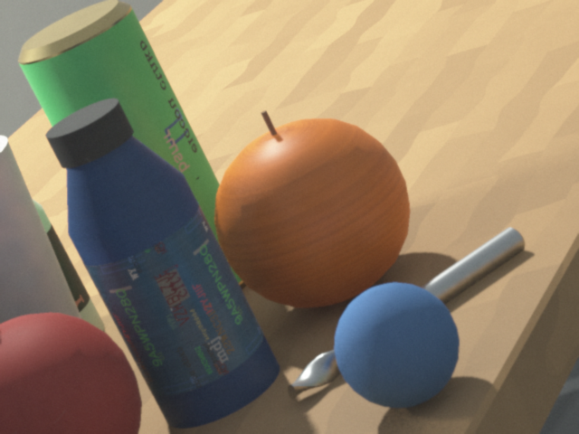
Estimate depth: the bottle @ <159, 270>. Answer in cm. It's about 77.5 centimeters away.
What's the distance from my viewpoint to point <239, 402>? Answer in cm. The camera is 79.4 centimeters from point <239, 402>.
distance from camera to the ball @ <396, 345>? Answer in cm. Looks like 70.3 centimeters.
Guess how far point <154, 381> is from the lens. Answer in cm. It's about 79.7 centimeters away.
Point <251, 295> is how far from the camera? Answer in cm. I'd estimate 90.5 centimeters.
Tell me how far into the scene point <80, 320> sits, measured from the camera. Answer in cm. Looks like 78.0 centimeters.
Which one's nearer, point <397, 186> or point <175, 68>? That would be point <397, 186>.
